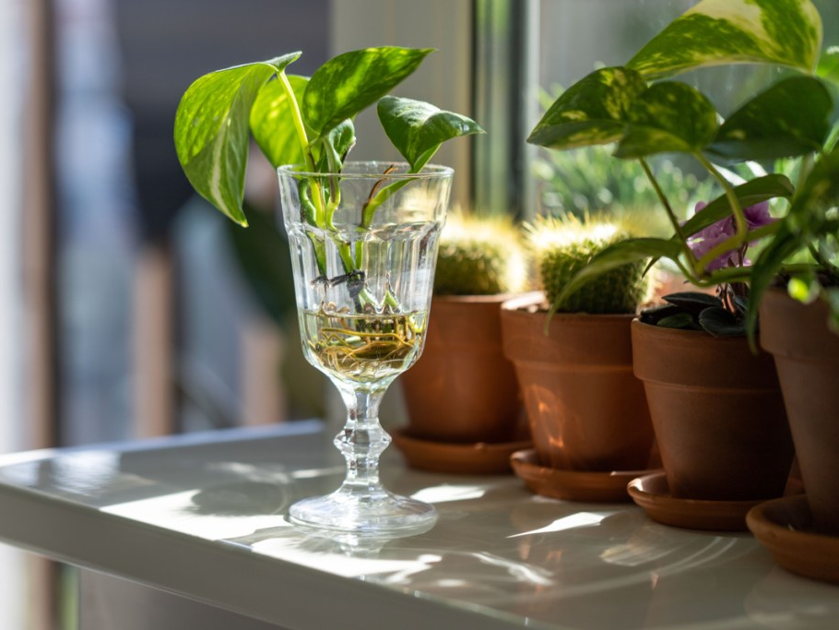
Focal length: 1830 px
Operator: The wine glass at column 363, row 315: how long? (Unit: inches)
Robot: About 6.0 in
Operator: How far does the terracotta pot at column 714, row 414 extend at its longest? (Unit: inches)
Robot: About 3.4 in
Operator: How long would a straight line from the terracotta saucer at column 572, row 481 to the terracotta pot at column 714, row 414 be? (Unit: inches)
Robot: About 3.3 in
